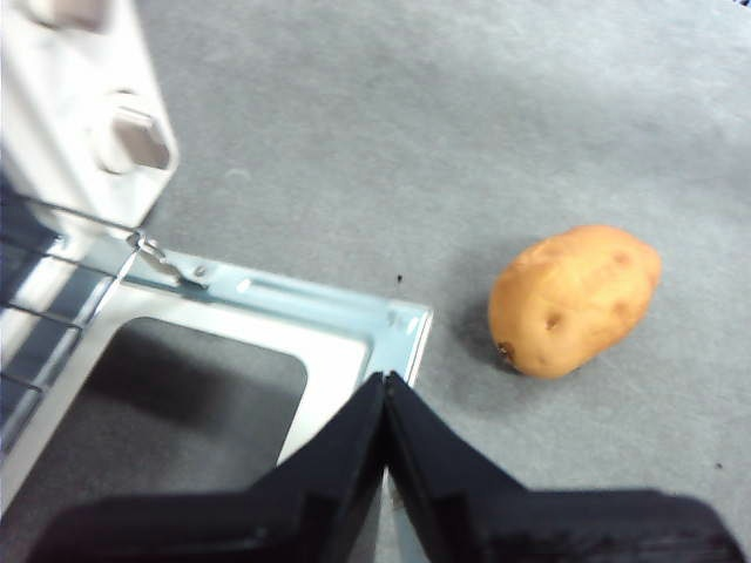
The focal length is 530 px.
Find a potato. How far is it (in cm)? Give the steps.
Location: (575, 300)
Edges: (495, 344), (649, 246)
Span in the image = √((649 − 495)² + (344 − 246)²) = 183 px
Actual span ≈ 9.2 cm
Depth = focal length × actual span / span in the image = 530 × 9.2 / 183 = 26.6 cm
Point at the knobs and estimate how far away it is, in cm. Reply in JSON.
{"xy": [135, 140], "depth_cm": 23.7}
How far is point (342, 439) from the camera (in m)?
0.095
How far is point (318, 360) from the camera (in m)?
0.231
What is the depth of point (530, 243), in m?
0.324
